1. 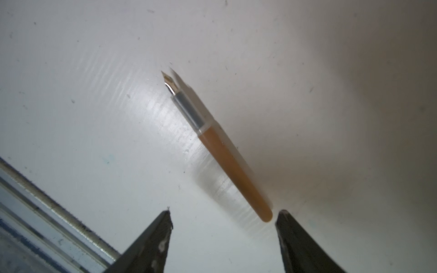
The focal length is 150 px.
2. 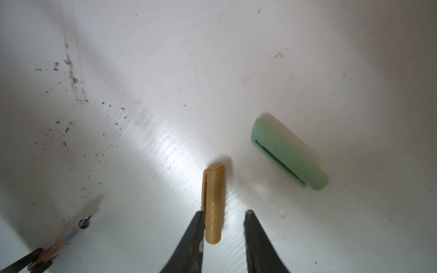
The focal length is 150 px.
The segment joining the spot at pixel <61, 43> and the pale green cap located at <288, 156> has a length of 19 cm.
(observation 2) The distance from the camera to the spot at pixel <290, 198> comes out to 11 cm.
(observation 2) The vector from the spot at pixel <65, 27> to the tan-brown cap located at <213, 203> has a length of 17 cm.
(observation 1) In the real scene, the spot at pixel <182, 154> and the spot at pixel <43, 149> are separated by 13 cm, point to point.
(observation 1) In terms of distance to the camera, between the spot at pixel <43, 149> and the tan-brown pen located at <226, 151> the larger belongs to the spot at pixel <43, 149>.
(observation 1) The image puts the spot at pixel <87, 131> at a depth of 13 cm.
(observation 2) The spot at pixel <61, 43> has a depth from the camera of 12 cm.
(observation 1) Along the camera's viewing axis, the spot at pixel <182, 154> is 12 cm out.
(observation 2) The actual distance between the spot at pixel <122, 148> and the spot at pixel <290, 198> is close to 14 cm.
